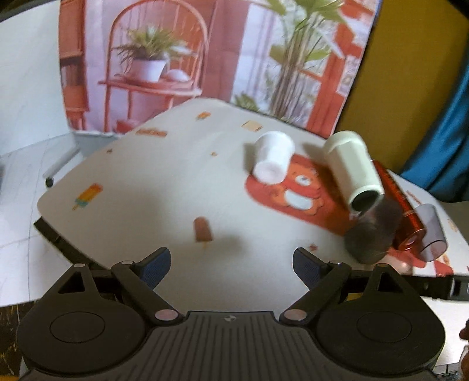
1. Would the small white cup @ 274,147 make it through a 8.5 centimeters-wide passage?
yes
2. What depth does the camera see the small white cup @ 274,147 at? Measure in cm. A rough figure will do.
32
